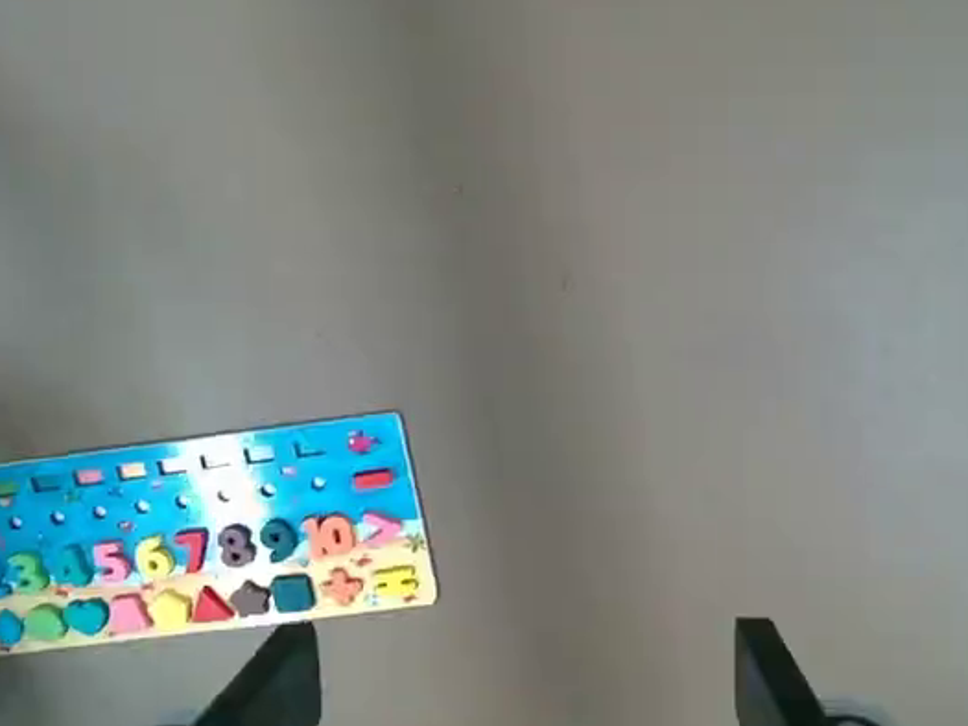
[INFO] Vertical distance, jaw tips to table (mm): 429
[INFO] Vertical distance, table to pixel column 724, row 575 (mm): 0
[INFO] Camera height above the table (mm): 567
